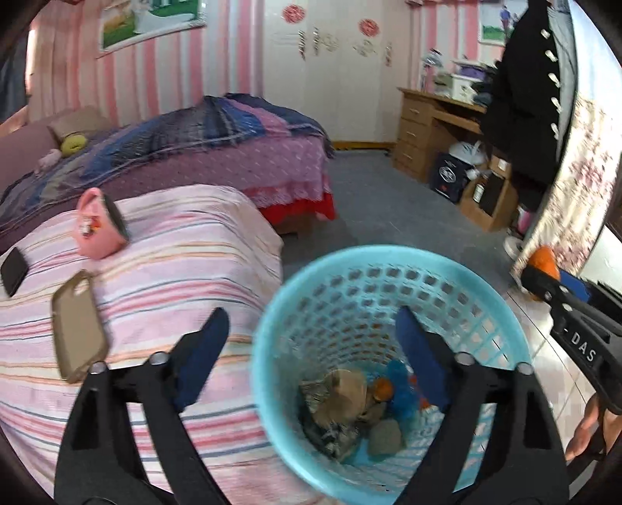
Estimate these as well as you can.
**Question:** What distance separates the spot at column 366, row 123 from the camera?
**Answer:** 223.9 cm

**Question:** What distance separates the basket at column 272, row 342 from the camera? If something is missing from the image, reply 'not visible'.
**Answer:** 16.8 cm

